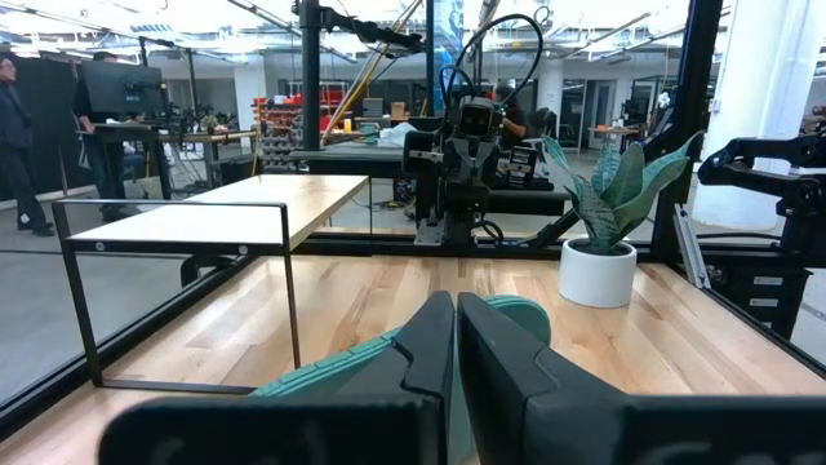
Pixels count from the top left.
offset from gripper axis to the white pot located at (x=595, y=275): 18.7 centimetres right / 14.3 centimetres down.
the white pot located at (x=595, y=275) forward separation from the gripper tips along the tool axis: 32.4 centimetres.
